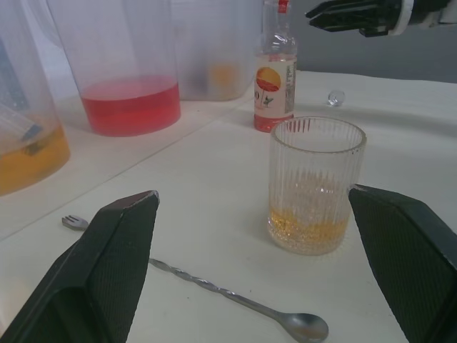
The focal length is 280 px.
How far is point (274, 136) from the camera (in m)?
0.210
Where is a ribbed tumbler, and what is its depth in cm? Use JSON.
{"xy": [315, 184], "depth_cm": 19.8}
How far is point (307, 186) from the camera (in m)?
0.202
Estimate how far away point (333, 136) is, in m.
0.234
